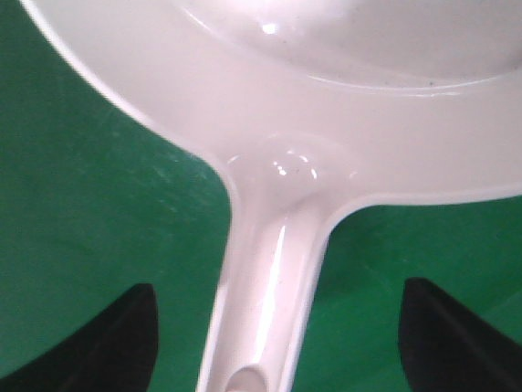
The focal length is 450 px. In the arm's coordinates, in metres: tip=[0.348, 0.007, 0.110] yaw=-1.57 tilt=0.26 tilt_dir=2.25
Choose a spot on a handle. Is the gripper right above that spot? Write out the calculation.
Handle: at (266, 301)
Spot straight below the gripper: (291, 270)
Gap right in the picture: about -0.008 m
Gap up in the picture: about -0.012 m
Picture right, in the arm's axes = (cos(yaw), sin(yaw)) = (cos(-1.57), sin(-1.57)) = (0.001, -1.000)
Picture up, in the arm's axes = (-sin(yaw), cos(yaw)) = (1.000, 0.001)
Move = gap right * picture right + gap up * picture up = -0.008 * (0.001, -1.000) + (-0.012) * (1.000, 0.001) = (-0.012, 0.008) m
New position = tip + move = (0.348, 0.007) + (-0.012, 0.008) = (0.336, 0.015) m
Distance to move = sqrt((-0.012)^2 + 0.008^2) = 0.014 m
Lined up (within 0.02 m)? 0.014 < 0.02, so yes
